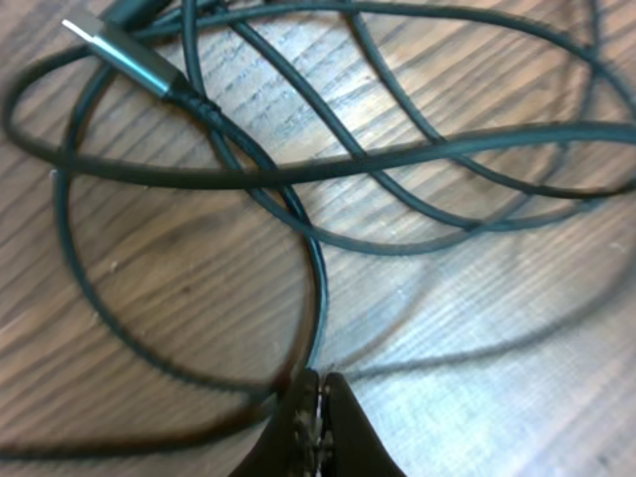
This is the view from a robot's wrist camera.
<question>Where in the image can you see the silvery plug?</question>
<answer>(119, 41)</answer>
